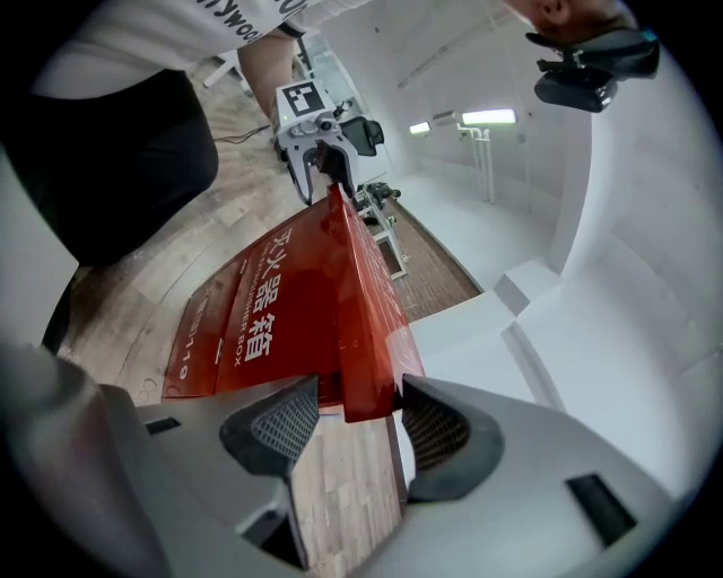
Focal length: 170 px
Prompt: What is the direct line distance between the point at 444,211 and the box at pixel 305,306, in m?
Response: 3.573 metres

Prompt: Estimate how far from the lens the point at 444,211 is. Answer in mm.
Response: 2908 millimetres

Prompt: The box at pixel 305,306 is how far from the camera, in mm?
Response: 147 millimetres

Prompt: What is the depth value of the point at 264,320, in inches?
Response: 6.2 inches

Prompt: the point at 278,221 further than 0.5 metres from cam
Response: yes

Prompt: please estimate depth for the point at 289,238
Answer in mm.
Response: 230 millimetres

